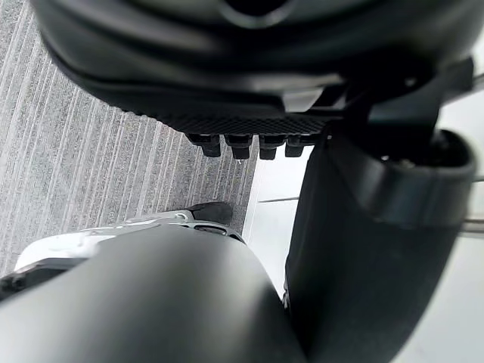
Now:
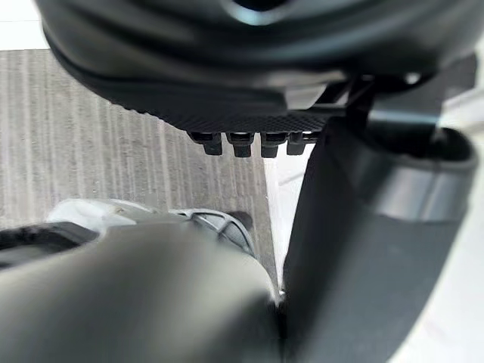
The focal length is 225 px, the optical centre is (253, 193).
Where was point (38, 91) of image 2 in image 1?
hidden
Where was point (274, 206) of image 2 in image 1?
[248, 220]
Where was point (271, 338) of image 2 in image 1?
on the gripper
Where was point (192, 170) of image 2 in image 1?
[180, 159]
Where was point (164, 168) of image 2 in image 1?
[153, 148]
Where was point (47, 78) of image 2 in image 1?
hidden
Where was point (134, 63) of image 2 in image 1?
on the gripper
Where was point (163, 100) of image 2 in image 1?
on the gripper
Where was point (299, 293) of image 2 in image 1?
on the gripper
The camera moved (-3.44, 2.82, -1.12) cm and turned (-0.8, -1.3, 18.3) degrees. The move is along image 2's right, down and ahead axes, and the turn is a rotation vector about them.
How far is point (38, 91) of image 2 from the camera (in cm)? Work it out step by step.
Match in image 1: hidden, so can't triangulate
Estimated depth ≈ 56.2 cm
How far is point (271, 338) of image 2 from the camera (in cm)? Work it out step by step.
Match in image 1: it moves with the camera, so can't triangulate
Estimated depth ≈ 7.0 cm
